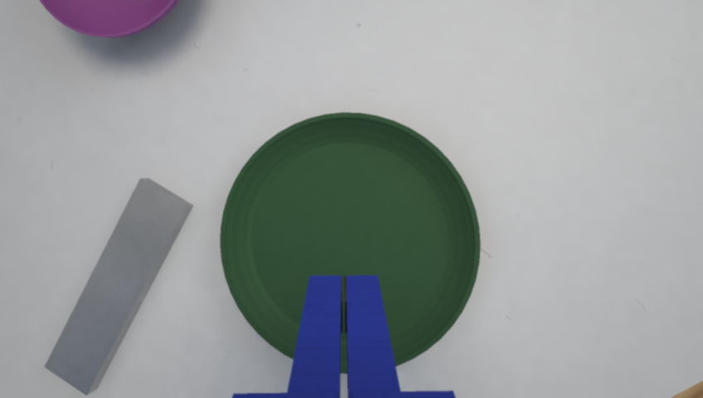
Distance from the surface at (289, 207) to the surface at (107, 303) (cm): 11.7 cm
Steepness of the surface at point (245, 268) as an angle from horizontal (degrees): 34 deg
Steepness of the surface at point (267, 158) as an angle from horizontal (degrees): 40 deg
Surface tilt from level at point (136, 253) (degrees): 0 deg
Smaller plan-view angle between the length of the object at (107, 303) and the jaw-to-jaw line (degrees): 60 deg
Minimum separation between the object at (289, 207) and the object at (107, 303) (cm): 2.4 cm
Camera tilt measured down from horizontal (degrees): 83 deg
